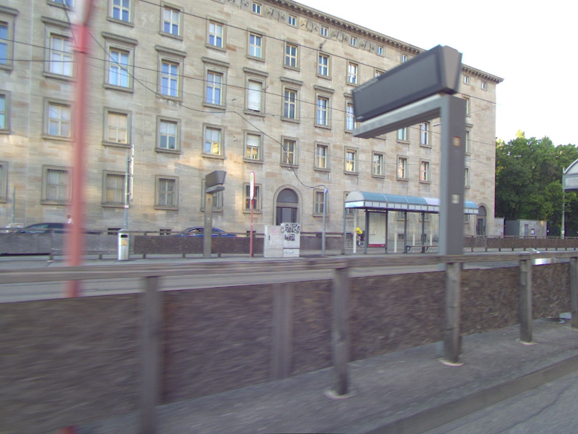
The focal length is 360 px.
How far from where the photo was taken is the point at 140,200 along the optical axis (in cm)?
2633

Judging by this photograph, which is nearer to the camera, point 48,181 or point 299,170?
point 48,181

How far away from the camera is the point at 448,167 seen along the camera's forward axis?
3.77 metres

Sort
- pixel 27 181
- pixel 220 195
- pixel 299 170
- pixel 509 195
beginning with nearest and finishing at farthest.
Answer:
pixel 27 181
pixel 220 195
pixel 299 170
pixel 509 195

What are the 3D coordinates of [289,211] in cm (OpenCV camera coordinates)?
(3, -50, 3175)

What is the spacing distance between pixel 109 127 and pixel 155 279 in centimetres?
2033

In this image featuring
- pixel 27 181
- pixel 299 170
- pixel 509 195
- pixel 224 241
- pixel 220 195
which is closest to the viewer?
pixel 224 241

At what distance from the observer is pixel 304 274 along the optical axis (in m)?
10.9

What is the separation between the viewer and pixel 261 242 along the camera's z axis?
1561cm

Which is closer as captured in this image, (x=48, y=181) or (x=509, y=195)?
(x=48, y=181)

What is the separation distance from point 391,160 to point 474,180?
13.7m

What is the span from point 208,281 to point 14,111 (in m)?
21.9

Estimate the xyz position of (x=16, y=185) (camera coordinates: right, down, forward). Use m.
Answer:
(-16.99, -1.90, 23.24)

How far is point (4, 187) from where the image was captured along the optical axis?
2296 centimetres

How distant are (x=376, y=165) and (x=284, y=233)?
23490 millimetres

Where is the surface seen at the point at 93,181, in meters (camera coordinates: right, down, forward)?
(-13.28, -2.34, 25.02)

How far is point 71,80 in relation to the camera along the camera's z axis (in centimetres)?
215

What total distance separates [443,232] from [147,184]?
25827 millimetres

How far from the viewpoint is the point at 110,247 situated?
519 inches

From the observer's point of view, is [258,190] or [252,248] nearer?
[252,248]

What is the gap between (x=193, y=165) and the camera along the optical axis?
28.0 m

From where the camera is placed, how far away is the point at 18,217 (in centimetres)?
2326

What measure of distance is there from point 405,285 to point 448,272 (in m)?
6.02
